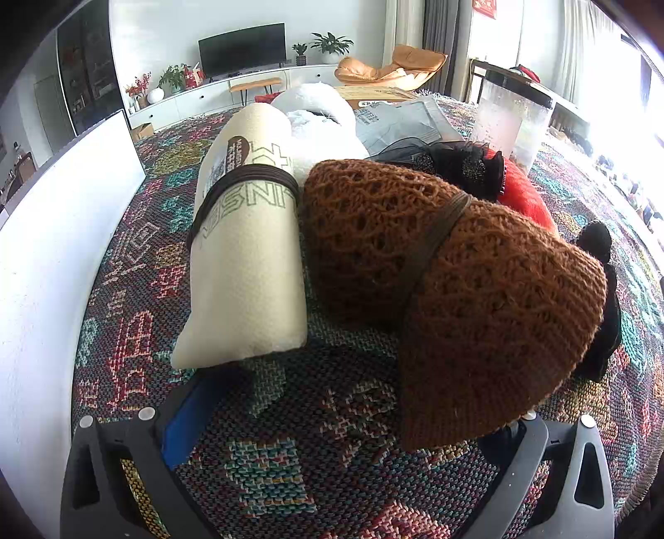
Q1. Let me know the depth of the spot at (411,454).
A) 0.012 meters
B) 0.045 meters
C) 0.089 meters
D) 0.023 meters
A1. C

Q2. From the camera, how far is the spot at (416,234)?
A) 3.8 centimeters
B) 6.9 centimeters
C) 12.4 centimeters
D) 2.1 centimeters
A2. B

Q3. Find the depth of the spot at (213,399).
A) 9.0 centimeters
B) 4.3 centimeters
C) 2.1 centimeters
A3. A

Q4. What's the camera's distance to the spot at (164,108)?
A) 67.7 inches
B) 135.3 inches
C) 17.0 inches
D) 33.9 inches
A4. A

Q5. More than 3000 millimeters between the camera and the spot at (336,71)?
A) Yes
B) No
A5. B

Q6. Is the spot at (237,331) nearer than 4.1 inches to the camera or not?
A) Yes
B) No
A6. A

